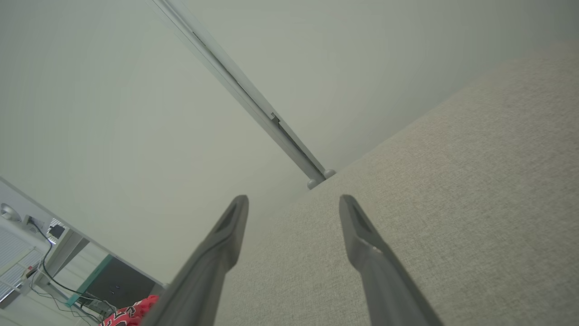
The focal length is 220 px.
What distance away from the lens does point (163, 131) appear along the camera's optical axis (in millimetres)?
745

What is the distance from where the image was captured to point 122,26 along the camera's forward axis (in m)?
0.593

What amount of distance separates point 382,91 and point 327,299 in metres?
0.592

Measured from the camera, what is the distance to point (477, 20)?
0.522 metres

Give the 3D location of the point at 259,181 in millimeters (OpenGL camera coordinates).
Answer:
(-108, 0, -820)

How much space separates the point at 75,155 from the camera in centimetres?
81.3

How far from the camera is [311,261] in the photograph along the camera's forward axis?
11.21 inches

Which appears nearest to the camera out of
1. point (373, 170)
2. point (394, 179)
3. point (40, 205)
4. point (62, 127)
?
point (394, 179)

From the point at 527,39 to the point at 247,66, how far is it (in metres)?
0.734

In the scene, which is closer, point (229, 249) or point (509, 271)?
point (229, 249)

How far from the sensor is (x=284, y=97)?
2.157 ft

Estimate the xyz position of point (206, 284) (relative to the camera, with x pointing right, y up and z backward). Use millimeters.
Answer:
(-24, -30, -65)

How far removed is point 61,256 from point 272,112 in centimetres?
170.8

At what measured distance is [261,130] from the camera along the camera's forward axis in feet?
2.373

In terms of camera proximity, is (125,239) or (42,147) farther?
(125,239)

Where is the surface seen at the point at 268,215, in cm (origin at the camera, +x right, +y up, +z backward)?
(-8.1, -13.5, -88.4)

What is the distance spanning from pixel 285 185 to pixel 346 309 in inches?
24.73

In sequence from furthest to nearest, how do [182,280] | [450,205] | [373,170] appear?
[373,170] → [450,205] → [182,280]

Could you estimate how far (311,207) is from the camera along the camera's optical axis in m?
0.396

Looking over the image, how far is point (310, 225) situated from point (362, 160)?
0.514 feet

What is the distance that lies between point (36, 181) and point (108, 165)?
0.381m

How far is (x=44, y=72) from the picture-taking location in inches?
26.24
